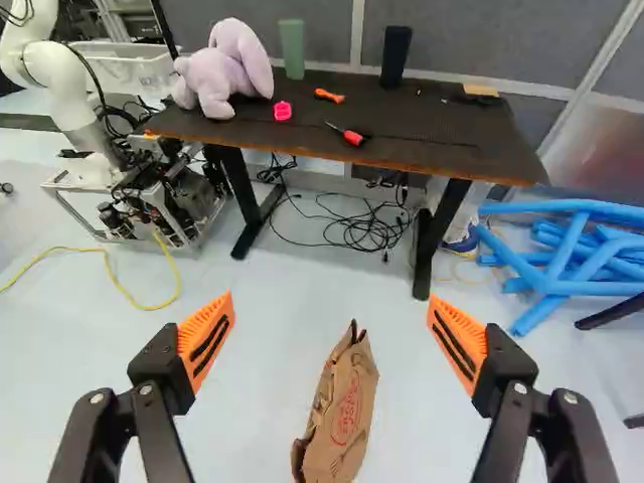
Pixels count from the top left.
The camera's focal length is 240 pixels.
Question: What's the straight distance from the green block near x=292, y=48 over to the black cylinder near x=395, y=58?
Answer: approximately 35.5 cm

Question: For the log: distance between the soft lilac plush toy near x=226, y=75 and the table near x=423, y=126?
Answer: approximately 54.8 cm

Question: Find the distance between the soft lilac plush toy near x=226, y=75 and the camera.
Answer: approximately 61.9 cm

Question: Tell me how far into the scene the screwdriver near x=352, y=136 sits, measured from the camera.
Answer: approximately 60.4 cm

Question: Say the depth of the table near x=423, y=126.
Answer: approximately 68.1 cm

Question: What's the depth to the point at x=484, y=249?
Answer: approximately 117.2 cm

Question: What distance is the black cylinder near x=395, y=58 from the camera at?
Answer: approximately 81.8 cm

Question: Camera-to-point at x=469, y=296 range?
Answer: approximately 104.5 cm

